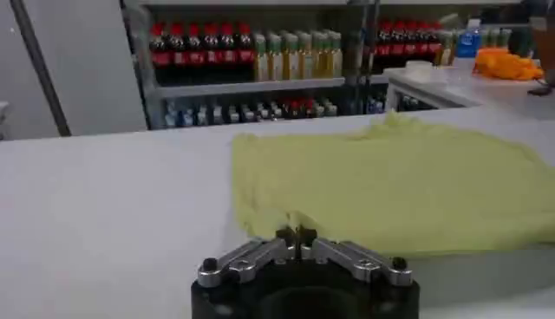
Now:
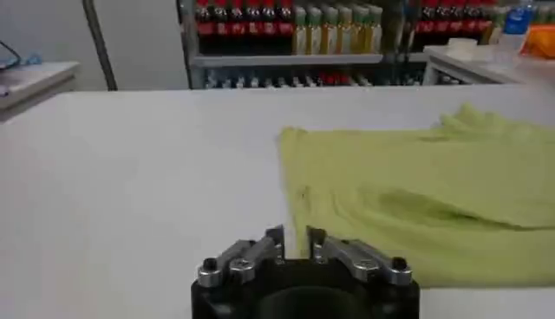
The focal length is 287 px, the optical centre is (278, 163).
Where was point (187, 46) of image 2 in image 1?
[142, 79]
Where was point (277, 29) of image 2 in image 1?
[238, 57]
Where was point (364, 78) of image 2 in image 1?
[329, 101]
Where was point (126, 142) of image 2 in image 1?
[56, 207]
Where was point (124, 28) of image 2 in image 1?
[73, 59]
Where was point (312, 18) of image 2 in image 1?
[272, 45]
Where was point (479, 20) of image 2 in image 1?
[431, 43]
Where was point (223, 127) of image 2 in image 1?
[178, 177]
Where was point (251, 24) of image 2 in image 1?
[210, 53]
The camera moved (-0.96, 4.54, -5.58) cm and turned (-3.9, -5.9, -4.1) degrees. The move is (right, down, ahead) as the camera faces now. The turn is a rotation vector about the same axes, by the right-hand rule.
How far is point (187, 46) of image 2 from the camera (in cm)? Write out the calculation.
In image 1: (142, 79)
Lens distortion: small
Corrected for the turn = (142, 79) rotated by (3.9, 5.9, 4.1) degrees = (181, 53)
Parallax in y = 53 - 46 = 7 px, too small to triangulate
Depth by eye: about 118.8 cm
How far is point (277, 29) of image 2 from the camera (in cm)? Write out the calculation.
In image 1: (238, 57)
Lens distortion: small
Corrected for the turn = (238, 57) rotated by (3.9, 5.9, 4.1) degrees = (276, 34)
Parallax in y = 34 - 29 = 5 px, too small to triangulate
Depth by eye: about 127.9 cm
